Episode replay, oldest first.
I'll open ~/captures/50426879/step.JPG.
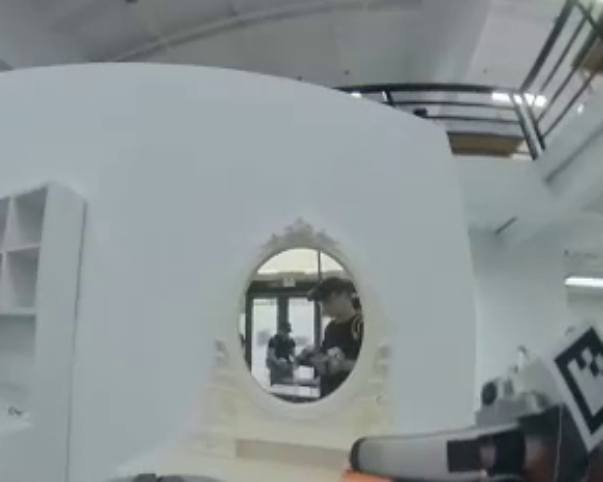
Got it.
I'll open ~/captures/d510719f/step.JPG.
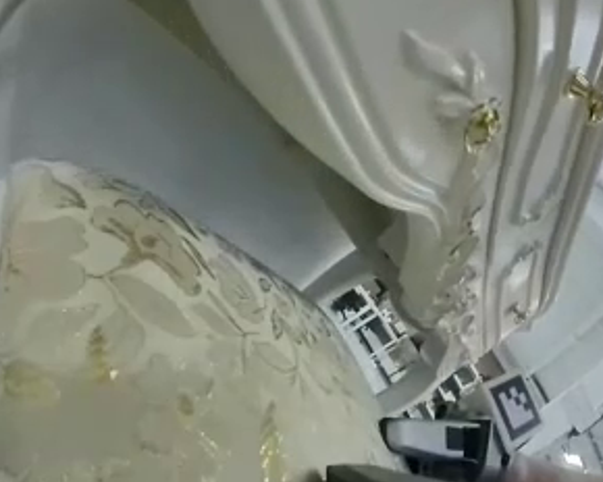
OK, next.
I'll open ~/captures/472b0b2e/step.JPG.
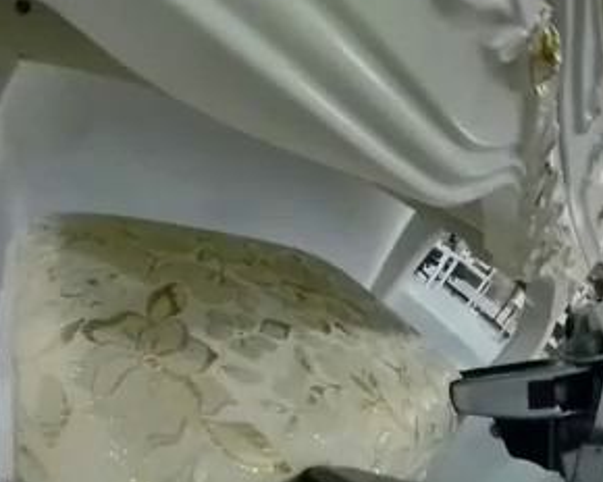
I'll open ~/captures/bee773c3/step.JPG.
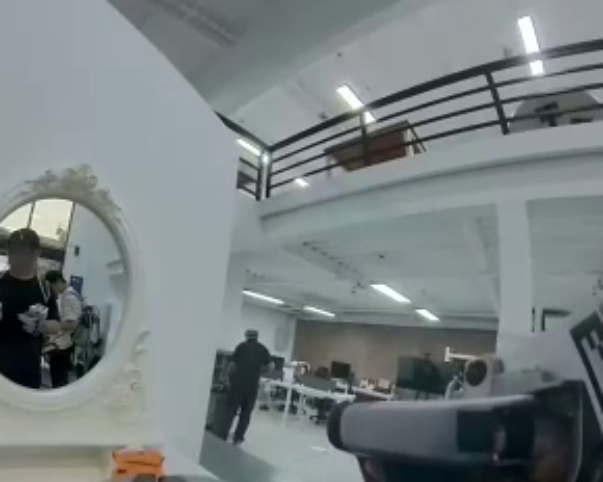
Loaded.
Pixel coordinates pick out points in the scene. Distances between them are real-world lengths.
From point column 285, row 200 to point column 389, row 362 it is 4.98 metres.
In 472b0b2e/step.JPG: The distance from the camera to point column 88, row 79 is 0.35 metres.
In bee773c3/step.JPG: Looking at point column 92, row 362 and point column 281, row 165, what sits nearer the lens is point column 92, row 362.
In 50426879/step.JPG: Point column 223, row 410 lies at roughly 1.03 metres from the camera.
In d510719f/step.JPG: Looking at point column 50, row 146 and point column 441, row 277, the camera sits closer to point column 441, row 277.
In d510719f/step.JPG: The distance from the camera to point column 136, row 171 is 0.51 metres.
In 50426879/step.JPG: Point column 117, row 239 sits 1.31 metres from the camera.
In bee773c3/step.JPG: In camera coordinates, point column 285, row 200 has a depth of 3.82 metres.
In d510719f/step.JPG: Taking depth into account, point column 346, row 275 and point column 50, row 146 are 0.76 metres apart.
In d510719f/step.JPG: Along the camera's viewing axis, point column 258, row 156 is 0.63 metres out.
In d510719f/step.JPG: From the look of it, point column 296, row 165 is 0.68 metres from the camera.
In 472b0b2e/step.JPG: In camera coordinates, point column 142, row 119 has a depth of 0.42 metres.
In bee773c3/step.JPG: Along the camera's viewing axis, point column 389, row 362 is 7.07 metres out.
